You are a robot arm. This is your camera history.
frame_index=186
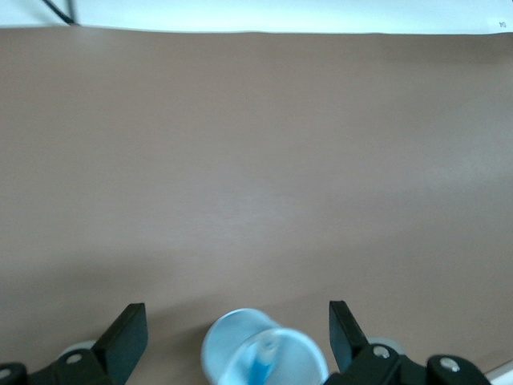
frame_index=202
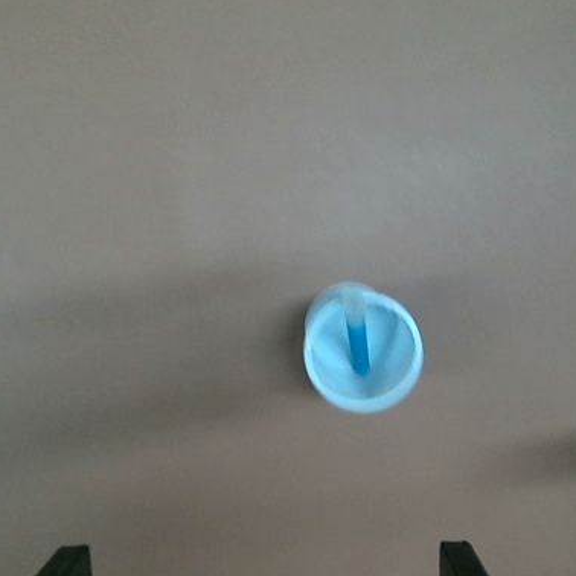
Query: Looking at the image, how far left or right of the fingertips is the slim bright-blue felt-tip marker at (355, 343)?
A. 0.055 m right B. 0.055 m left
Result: A
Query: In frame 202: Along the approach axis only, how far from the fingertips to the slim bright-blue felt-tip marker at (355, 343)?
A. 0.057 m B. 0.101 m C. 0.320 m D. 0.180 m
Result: C
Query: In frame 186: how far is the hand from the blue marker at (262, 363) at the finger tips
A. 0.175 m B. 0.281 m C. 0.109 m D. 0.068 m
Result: C
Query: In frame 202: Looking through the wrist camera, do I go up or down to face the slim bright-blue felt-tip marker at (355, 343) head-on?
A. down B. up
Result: B
